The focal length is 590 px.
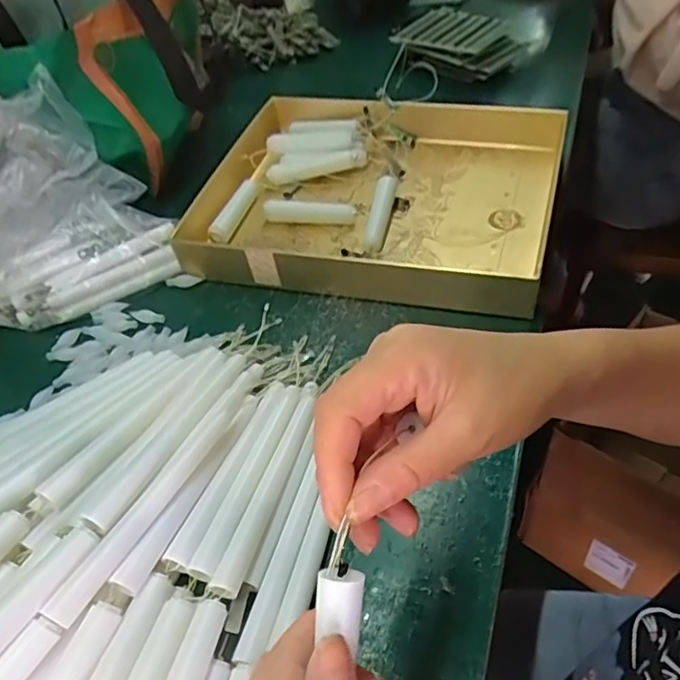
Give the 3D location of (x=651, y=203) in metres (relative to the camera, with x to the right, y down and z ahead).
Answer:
(0.558, -0.233, 1.059)

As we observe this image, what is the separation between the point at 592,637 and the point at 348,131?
54.0 cm

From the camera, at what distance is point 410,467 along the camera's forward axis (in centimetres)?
20.8

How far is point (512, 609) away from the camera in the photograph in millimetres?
530

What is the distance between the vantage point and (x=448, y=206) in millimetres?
590

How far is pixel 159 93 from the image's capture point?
0.591 meters

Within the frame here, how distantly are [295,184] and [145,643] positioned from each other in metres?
0.454

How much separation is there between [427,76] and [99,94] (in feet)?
1.201

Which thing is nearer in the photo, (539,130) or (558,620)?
(558,620)

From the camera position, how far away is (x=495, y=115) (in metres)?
0.620

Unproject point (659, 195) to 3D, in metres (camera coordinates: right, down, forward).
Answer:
(0.562, -0.243, 1.043)

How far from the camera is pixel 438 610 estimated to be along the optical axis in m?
0.318

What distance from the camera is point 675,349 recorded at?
0.297 metres

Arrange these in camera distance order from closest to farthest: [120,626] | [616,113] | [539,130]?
[120,626]
[539,130]
[616,113]

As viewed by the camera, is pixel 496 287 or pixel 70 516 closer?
pixel 70 516

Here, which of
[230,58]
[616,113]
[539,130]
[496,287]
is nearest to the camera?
[496,287]

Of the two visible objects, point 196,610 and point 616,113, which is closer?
point 196,610

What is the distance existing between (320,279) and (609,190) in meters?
0.736

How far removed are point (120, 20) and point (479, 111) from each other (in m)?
0.328

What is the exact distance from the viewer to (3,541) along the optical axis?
326mm

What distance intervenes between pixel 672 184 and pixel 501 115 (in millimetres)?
569

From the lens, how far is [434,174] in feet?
2.074

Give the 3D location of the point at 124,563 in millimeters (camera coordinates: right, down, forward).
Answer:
(-119, 126, 319)
